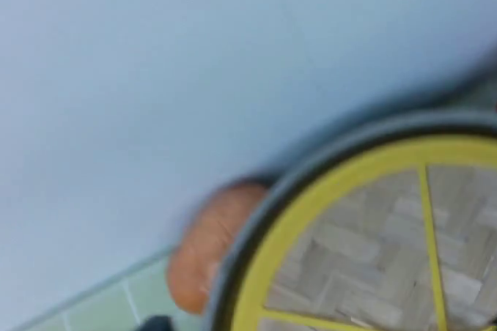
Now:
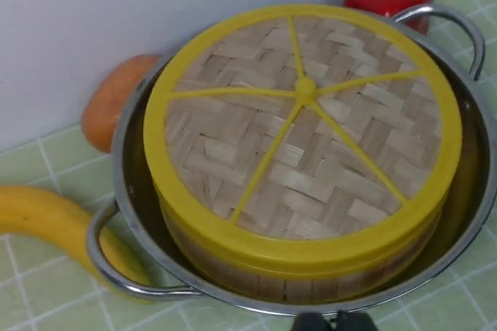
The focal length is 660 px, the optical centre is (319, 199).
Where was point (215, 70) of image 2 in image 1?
[319, 276]
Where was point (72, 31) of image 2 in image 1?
[136, 194]
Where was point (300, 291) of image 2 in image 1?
out of view
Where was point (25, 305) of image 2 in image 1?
out of view
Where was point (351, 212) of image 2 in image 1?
out of view
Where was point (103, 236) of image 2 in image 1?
out of view
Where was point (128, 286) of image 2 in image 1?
out of view
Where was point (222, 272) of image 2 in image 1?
out of view
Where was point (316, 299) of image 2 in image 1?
out of view
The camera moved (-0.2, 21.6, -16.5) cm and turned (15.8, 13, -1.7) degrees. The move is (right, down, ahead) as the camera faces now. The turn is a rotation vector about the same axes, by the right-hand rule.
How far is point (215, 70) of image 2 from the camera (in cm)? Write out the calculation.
In image 1: (319, 276)
Lens distortion: small
Without the rotation = (319, 276) rotated by (-15.8, -13, 1.7) degrees = (154, 475)
Shift in y = 475 − 70 = 405 px
Pixels from centre = 475 − 199 = 276 px
Depth = (focal length × move down − pixels from centre × move ahead) ÷ shift = (660 × 21.6 − 276 × (-16.5)) ÷ 405 = (14256 − (-4554)) ÷ 405 = 18810 ÷ 405 = 46.4 cm
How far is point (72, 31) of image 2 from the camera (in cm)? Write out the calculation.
In image 1: (136, 194)
Lens distortion: small
Without the rotation = (136, 194) rotated by (-15.8, -13, 1.7) degrees = (-54, 381)
Shift in y = 381 − 31 = 350 px
Pixels from centre = 381 − 199 = 182 px
Depth = (focal length × move down − pixels from centre × move ahead) ÷ shift = (660 × 21.6 − 182 × (-16.5)) ÷ 350 = (14256 − (-3003)) ÷ 350 = 17259 ÷ 350 = 49.3 cm
